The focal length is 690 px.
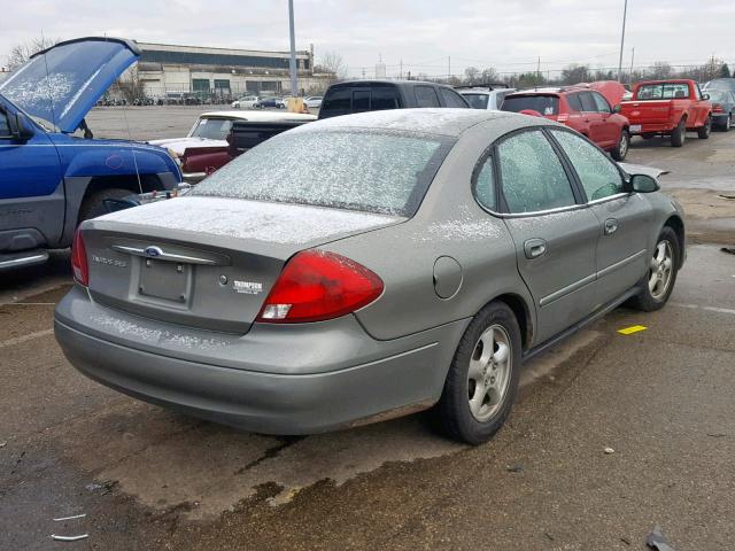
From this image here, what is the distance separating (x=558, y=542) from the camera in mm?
2635

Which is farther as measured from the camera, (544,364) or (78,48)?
(78,48)

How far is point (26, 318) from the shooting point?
5.58m

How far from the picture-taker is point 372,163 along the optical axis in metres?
3.42

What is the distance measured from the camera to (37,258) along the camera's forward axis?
236 inches

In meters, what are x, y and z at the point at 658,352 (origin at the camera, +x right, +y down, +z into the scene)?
(1.93, 0.51, 4.59)

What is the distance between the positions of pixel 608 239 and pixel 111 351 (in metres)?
2.97

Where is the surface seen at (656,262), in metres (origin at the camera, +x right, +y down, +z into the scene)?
(2.20, -0.10, 5.27)

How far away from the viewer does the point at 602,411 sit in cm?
373

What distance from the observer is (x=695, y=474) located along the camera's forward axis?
3094mm

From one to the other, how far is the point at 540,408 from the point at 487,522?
1155mm

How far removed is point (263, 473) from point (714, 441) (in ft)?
7.19

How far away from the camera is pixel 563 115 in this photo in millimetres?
14109

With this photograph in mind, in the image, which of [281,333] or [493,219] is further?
[493,219]

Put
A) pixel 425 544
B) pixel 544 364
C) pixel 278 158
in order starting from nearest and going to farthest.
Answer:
pixel 425 544 < pixel 278 158 < pixel 544 364

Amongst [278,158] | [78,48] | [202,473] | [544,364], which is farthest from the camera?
[78,48]

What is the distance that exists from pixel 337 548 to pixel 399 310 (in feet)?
3.08

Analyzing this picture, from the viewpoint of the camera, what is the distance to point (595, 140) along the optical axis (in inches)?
606

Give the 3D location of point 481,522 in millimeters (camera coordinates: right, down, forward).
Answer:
(457, 989, 2764)

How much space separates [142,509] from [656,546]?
2.04 metres

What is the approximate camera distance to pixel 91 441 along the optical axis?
3.48 m

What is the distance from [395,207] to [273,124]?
5.33m

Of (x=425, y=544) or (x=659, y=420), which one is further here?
(x=659, y=420)
